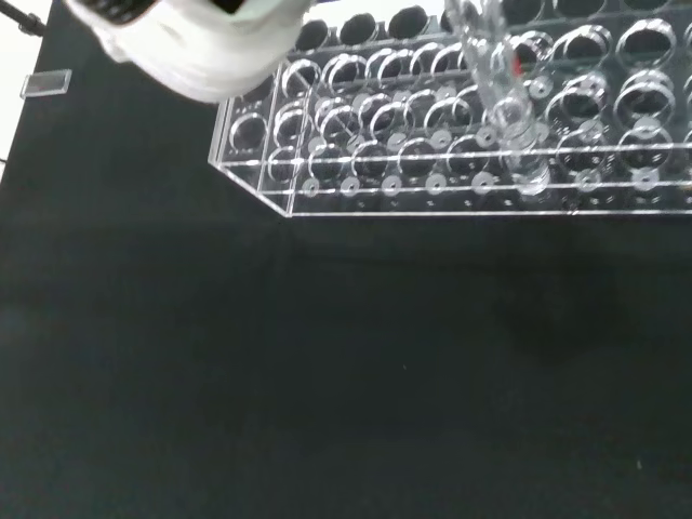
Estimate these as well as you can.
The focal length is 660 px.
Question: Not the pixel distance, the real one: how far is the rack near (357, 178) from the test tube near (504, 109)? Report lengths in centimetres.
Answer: 10.9 centimeters

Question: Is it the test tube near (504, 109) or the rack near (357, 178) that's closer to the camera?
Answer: The test tube

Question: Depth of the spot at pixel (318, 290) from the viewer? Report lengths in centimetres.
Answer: 34.4 centimeters

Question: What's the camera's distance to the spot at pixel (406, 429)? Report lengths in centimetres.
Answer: 30.4 centimeters

